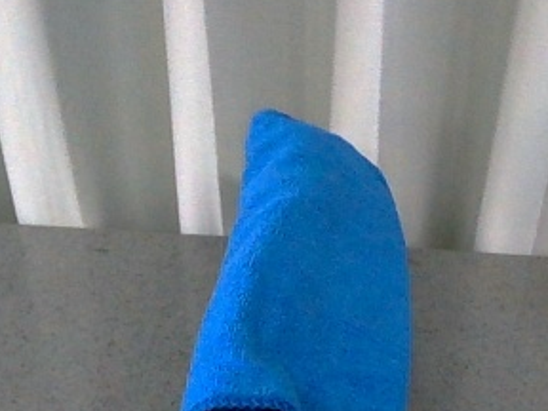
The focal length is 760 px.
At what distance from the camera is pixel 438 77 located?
0.646 m

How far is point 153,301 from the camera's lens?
0.629 metres

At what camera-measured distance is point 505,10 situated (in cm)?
62.0

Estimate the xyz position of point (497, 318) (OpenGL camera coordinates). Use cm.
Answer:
(18.3, -9.3, -60.8)

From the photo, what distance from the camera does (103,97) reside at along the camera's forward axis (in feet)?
2.316

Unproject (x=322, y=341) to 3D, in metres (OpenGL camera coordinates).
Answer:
(0.022, -0.061, -0.334)

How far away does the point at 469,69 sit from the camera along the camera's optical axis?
25.72 inches

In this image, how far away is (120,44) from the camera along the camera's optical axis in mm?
685

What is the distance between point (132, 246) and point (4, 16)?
22.1 cm

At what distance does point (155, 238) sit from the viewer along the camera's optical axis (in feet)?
2.400

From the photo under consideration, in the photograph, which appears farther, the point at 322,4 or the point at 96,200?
the point at 96,200

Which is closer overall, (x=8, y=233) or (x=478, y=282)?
(x=478, y=282)

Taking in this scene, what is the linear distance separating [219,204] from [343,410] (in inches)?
16.28

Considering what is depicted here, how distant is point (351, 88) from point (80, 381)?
0.320m

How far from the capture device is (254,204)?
42.3 centimetres

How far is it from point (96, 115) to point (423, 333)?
0.352 metres

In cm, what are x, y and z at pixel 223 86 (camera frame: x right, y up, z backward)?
(-4.1, 9.7, -65.0)

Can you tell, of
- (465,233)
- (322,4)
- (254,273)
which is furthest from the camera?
(465,233)

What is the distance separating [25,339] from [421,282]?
0.330m

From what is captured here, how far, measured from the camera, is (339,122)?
669mm

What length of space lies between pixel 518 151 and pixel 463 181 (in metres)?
0.067

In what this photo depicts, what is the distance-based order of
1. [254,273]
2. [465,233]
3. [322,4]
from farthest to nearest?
[465,233], [322,4], [254,273]
